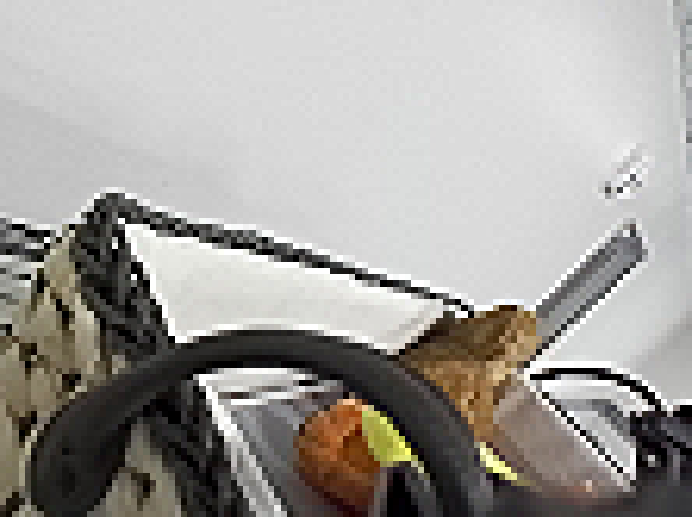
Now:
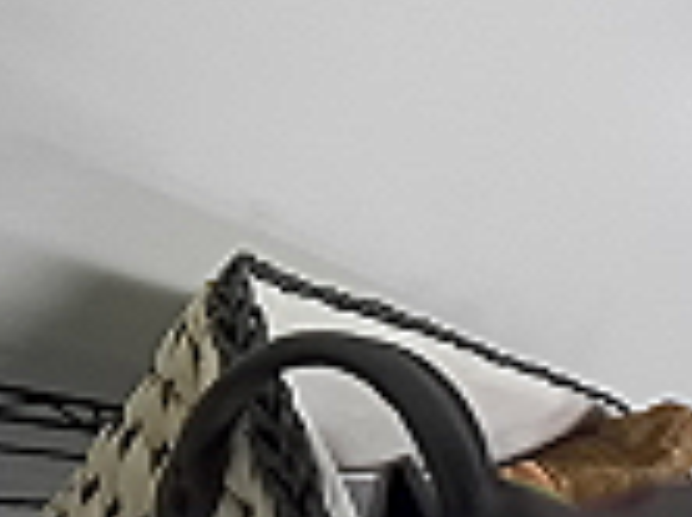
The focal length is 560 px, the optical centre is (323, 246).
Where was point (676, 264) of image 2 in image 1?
[433, 124]
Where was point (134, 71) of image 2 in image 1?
out of view
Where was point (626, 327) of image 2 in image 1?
[394, 176]
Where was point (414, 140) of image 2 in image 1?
out of view
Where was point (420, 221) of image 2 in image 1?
[200, 55]
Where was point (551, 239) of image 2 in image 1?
[324, 88]
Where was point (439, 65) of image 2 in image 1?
out of view
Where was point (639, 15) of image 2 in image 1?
out of view
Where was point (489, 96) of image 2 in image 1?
out of view
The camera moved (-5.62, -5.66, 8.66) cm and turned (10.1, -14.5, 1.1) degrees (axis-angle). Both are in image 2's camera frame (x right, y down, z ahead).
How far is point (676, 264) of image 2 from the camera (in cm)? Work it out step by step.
Match in image 1: (433, 124)
Lens distortion: small
With the camera's turn undone = (433, 124) rotated by (-10.1, 14.5, -1.1) degrees = (585, 215)
Shift in x = 585 - 676 = -91 px
Pixels from centre = 585 - 323 = 262 px
Depth = (focal length * move right - pixels from centre * move ahead) / shift = (560 * (-5.62) - 262 * 8.66) / (-91) = (-3147.2 - 2268.92) / (-91) = -5416.12 / (-91) = 59.5 cm
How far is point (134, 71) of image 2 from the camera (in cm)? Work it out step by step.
Match in image 1: out of view, so can't triangulate
Depth by eye ≈ 30.2 cm
